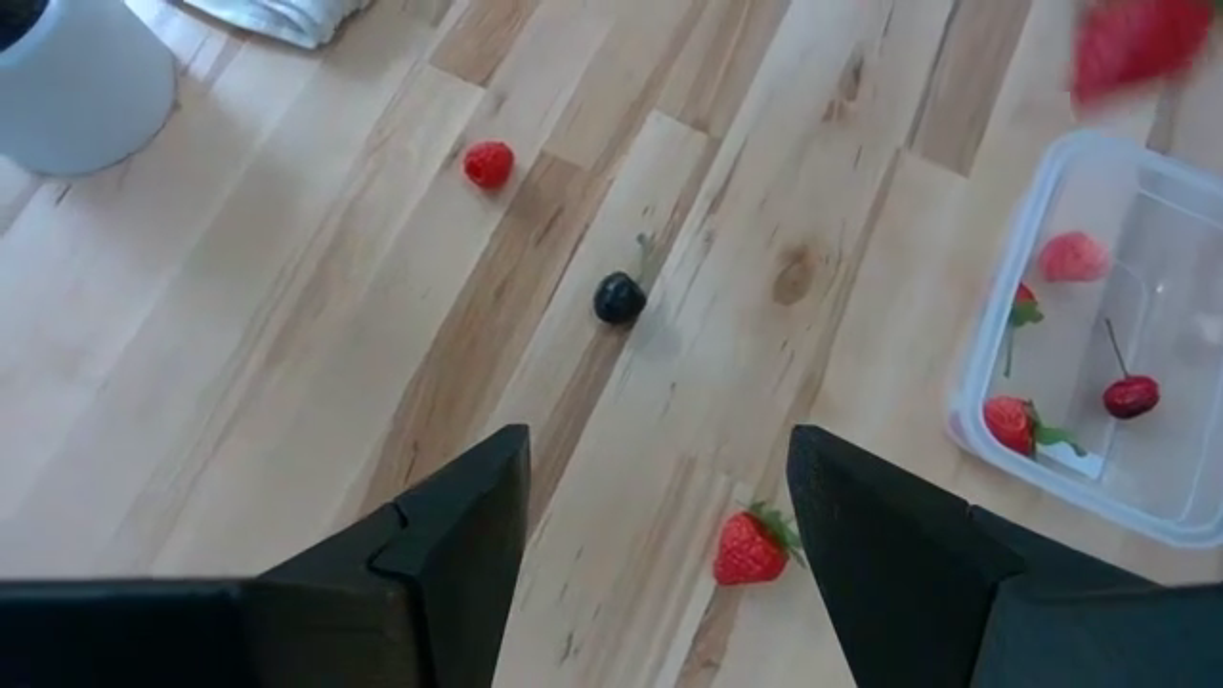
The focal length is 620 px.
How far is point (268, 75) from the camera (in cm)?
34.2
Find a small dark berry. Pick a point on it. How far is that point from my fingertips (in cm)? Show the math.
Where the fingertips would meet: pixel (673, 457), depth ~ 11.0 cm
Small dark berry: pixel (618, 297), depth ~ 30.2 cm
Forward = object depth - fingertip depth = 30.2 - 11.0 = 19.2 cm
Right of the fingertips ~ -0.9 cm
Down from the fingertips ~ -4.5 cm
Distance = sqrt(forward**2 + right**2 + down**2) = sqrt(19.2**2 + (-0.9)**2 + (-4.5)**2) = 19.7 cm
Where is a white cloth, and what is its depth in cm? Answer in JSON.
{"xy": [302, 27], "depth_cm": 33.1}
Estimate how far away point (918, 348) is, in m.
0.323
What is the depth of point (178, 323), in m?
0.309
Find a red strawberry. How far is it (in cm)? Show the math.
Location: (490, 155)
Opposite edges: (465, 165), (513, 165)
Apparent size = 513 - 465 = 48 px
Physical size ~ 2.5 cm
Depth = focal length * physical size / apparent size = 620 * 2.5 / 48 = 32.3 cm
